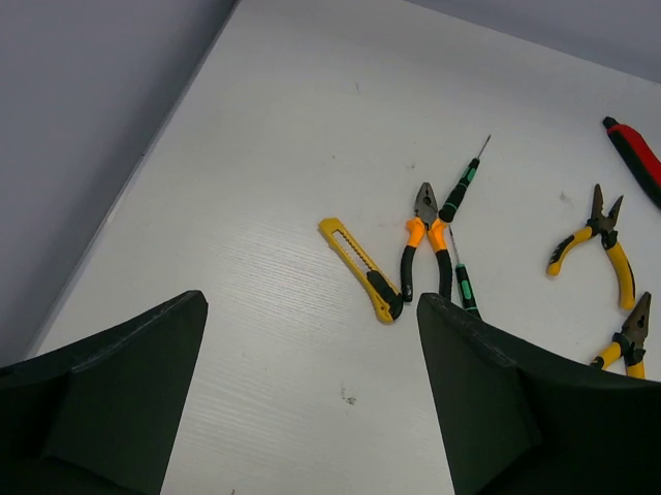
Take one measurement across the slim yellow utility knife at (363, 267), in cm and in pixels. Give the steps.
Physical size ≈ 12.5 cm
Endpoints: (331, 218), (396, 317)
Size in pixels = sqrt((396 - 331)^2 + (317 - 218)^2) = 118 px
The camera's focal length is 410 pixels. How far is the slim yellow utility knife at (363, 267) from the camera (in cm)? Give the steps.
Depth = focal length * physical size / size in pixels = 410 * 12.5 / 118 = 43.4 cm
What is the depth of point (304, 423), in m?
0.363
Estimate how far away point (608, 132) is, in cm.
52.8
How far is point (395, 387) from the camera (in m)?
0.383
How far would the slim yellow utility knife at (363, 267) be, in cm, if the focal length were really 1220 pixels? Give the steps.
Depth = focal length * physical size / size in pixels = 1220 * 12.5 / 118 = 129.2 cm
